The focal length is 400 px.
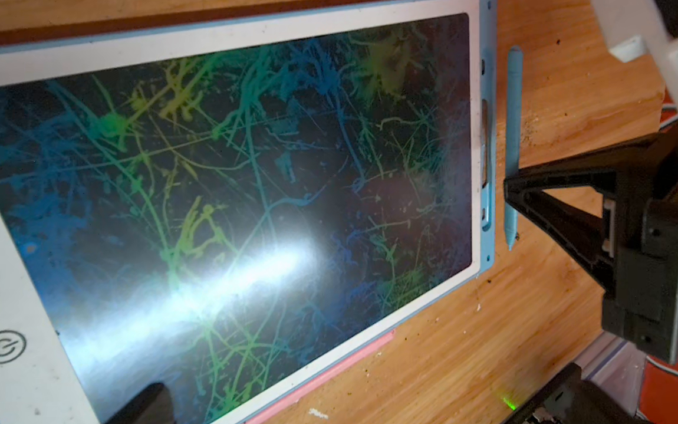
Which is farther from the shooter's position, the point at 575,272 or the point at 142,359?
the point at 575,272

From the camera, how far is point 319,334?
239mm

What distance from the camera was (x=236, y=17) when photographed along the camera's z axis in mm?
168

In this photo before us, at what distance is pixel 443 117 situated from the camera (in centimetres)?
23.8

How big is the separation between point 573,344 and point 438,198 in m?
0.310

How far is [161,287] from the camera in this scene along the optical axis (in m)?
0.184

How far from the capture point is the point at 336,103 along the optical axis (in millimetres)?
199

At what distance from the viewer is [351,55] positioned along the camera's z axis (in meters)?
0.195

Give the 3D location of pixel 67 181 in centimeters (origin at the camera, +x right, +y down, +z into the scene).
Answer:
(-10.0, -1.1, 15.4)

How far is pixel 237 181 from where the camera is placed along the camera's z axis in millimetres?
186

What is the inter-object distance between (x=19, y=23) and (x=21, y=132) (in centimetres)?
3.4

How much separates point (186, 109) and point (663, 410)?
798mm

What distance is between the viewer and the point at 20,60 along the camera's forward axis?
137mm

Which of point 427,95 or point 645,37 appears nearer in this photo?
point 645,37

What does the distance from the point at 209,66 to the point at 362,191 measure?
0.100 metres

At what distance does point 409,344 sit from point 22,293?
0.223m

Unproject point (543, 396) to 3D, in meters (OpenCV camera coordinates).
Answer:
(0.222, 0.185, 0.427)

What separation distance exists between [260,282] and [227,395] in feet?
0.195

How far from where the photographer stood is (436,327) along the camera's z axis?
0.302 m

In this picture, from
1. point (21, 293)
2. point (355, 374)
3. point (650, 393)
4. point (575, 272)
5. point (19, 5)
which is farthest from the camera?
point (650, 393)

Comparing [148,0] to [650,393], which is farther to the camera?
[650,393]

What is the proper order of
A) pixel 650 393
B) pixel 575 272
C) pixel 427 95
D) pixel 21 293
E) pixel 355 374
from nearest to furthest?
pixel 21 293
pixel 427 95
pixel 355 374
pixel 575 272
pixel 650 393

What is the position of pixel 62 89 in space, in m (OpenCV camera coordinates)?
(-0.097, -0.041, 0.145)
